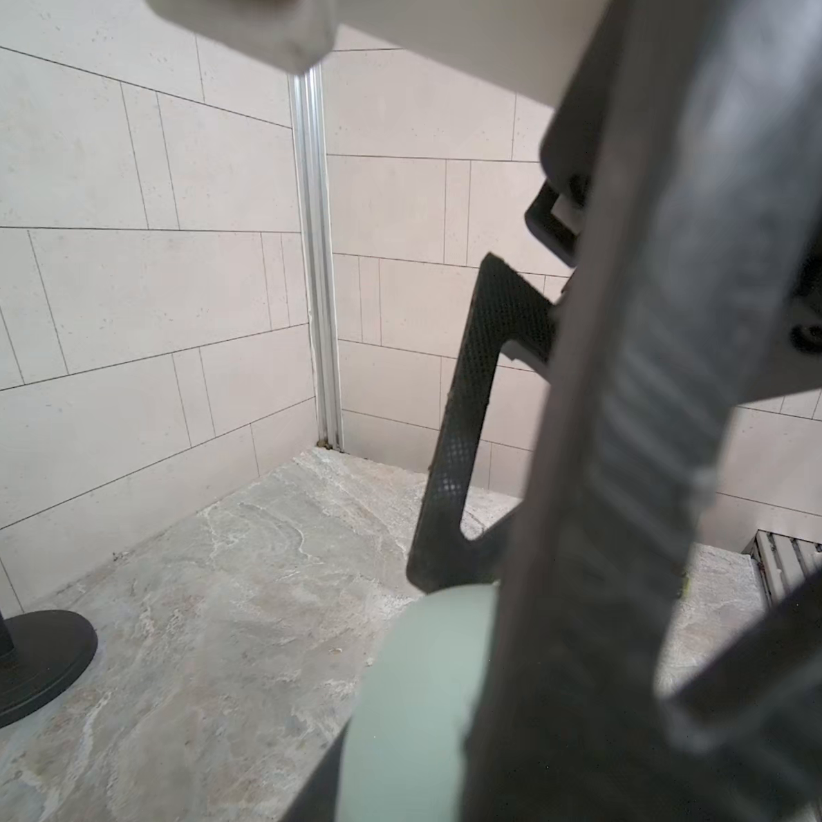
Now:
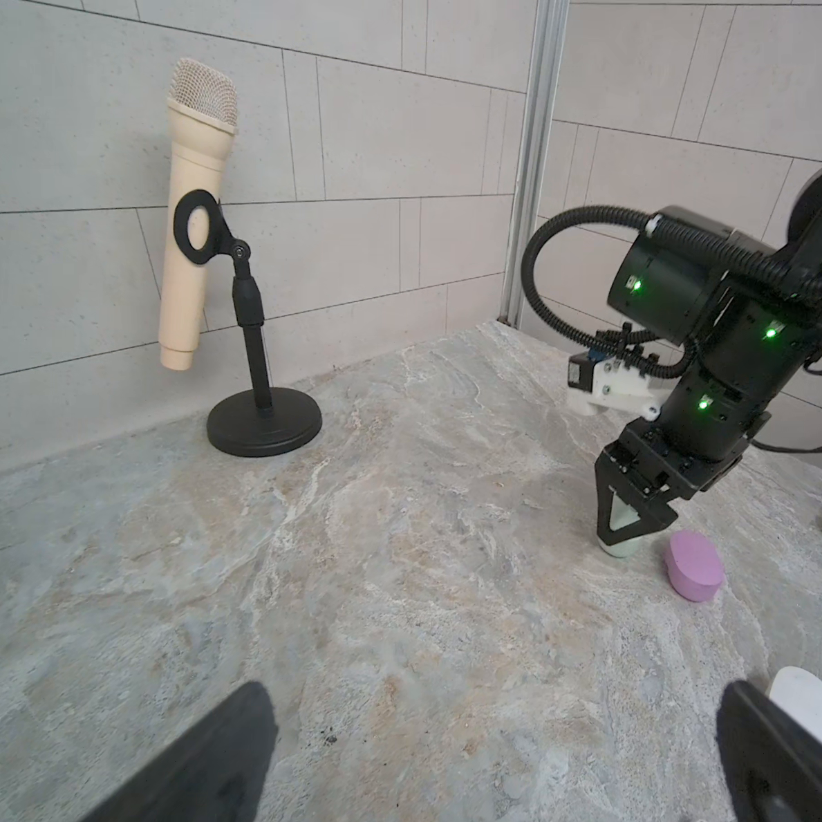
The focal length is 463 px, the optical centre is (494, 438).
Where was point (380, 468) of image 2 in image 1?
[183, 682]
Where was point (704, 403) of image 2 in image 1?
moved
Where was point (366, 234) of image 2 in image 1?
[132, 398]
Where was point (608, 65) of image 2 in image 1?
[375, 205]
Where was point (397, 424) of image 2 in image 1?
[203, 613]
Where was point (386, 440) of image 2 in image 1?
[189, 640]
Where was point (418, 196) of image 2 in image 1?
[194, 346]
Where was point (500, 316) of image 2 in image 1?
[320, 439]
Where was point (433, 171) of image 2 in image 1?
[208, 318]
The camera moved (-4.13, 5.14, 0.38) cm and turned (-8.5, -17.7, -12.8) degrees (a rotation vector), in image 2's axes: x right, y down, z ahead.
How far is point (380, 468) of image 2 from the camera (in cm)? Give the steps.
Match in image 1: (183, 682)
Lens distortion: small, but non-square pixels can throw off triangulation
Estimated depth ≈ 48.3 cm
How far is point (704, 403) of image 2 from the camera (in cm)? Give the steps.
Match in image 1: it moved, so can't triangulate
Estimated depth ≈ 31.4 cm
